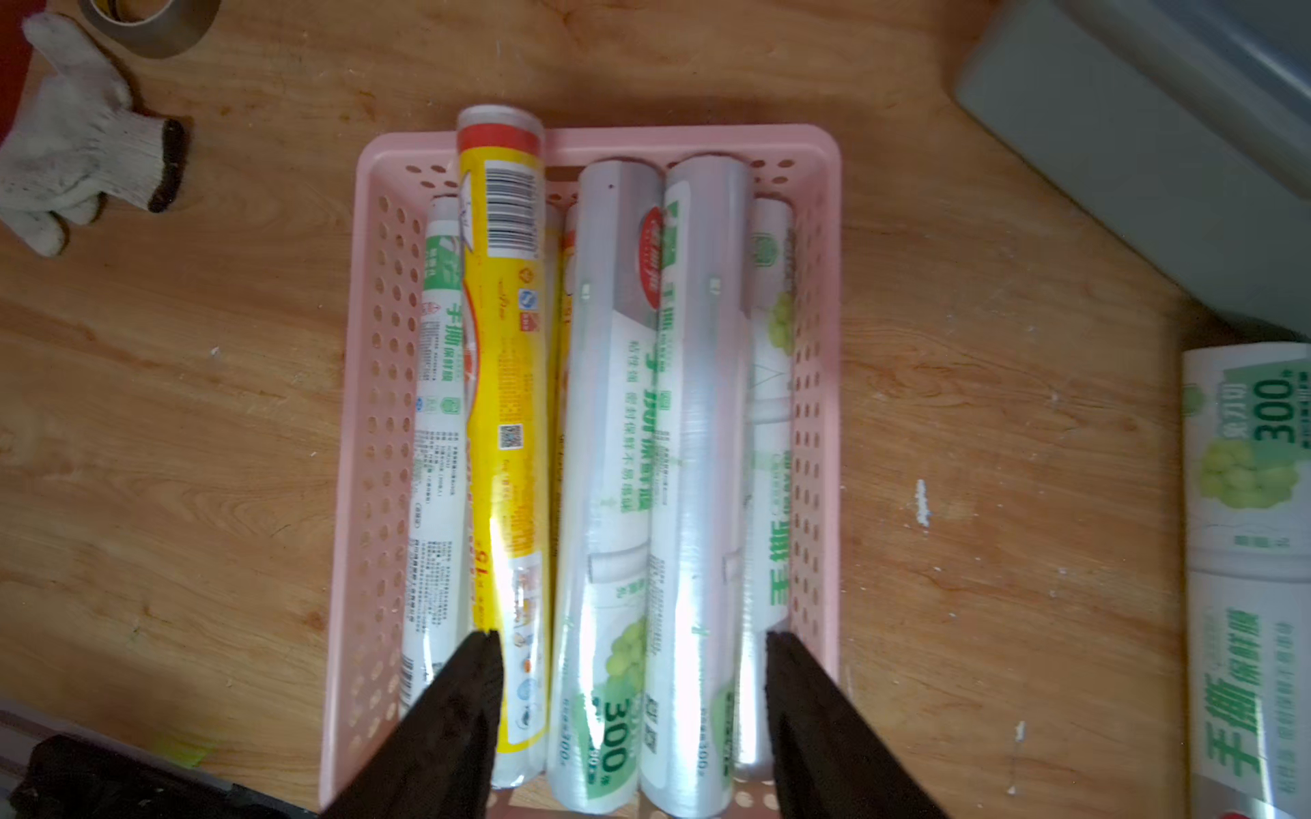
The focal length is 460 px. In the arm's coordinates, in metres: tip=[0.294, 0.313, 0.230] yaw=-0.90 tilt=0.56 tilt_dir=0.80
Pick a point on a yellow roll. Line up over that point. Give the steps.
Yellow roll: pixel (504, 396)
Where the gripper would land: (667, 536)
Offset right in the image ≈ -0.081 m
Offset up in the image ≈ 0.064 m
Image right, in the arm's axes = (cos(yaw), sin(yaw)) = (cos(-0.90), sin(-0.90)) = (0.622, -0.783)
Image up, in the arm's axes = (-sin(yaw), cos(yaw)) = (0.783, 0.622)
Move = offset right × image right + offset up × image up = -0.081 × (0.622, -0.783) + 0.064 × (0.783, 0.622) = (0.000, 0.103) m
New position = tip + move = (0.294, 0.313) + (0.000, 0.103) = (0.294, 0.416) m
Length of the move = √(0.000² + 0.103²) = 0.103 m
Lined up before the move (within 0.02 m)? 0.103 ≥ 0.02, so no
